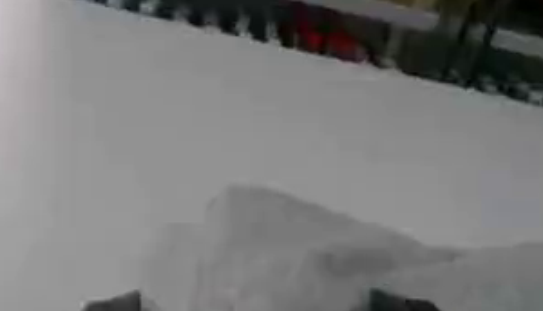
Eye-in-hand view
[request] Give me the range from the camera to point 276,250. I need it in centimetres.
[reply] Approximately 28.1 centimeters
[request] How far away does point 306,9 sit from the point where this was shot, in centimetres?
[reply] Approximately 148.6 centimeters
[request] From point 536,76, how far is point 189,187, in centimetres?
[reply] Approximately 149.6 centimeters
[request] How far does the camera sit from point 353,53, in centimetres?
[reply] Approximately 137.2 centimeters
